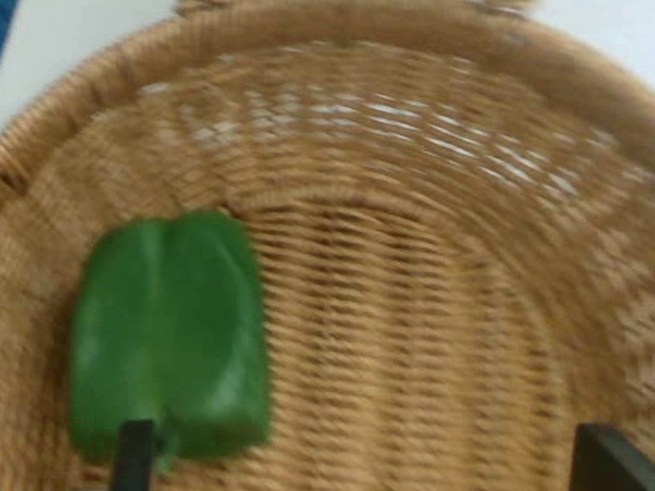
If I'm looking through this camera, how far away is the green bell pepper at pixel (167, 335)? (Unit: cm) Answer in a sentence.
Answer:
In camera coordinates, the green bell pepper at pixel (167, 335) has a depth of 28.2 centimeters.
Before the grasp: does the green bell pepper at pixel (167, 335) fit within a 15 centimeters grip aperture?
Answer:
yes
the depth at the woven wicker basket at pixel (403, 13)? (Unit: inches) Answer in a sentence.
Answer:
In this image, the depth of the woven wicker basket at pixel (403, 13) is roughly 11.7 inches.
